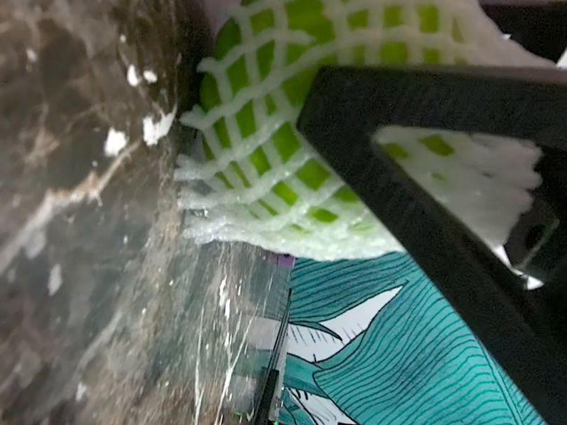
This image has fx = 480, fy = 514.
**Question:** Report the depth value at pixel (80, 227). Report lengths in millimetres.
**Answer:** 80

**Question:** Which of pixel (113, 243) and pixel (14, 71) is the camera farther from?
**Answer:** pixel (113, 243)

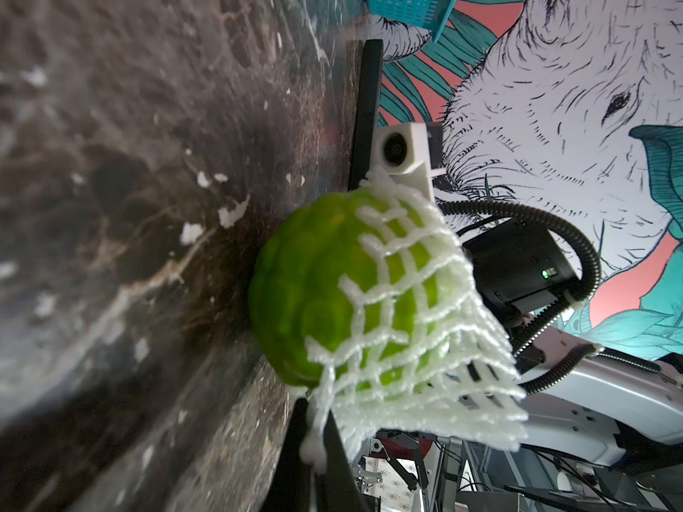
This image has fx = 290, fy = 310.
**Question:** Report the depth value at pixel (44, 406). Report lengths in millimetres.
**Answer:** 38

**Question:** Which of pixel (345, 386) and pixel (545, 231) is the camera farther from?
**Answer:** pixel (545, 231)

